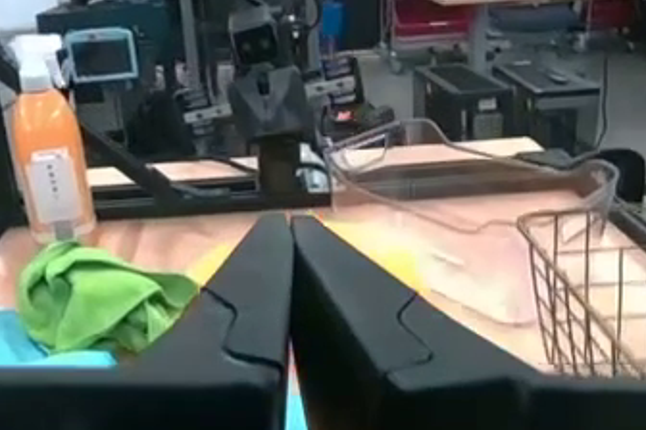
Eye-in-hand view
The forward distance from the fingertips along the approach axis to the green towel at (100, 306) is 338 millimetres.
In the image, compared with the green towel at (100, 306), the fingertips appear higher.
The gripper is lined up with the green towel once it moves 124 millimetres to the left and 264 millimetres down.
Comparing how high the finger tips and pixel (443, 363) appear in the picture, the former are higher.
